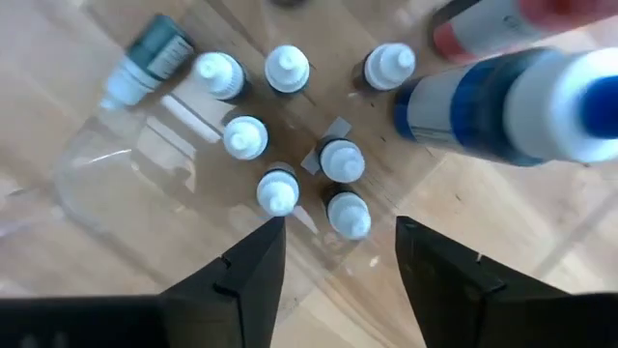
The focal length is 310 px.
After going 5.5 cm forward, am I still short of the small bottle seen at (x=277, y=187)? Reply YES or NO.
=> NO
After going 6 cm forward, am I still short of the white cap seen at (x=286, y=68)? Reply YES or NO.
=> NO
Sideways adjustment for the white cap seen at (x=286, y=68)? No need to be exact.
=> Left: 2 cm
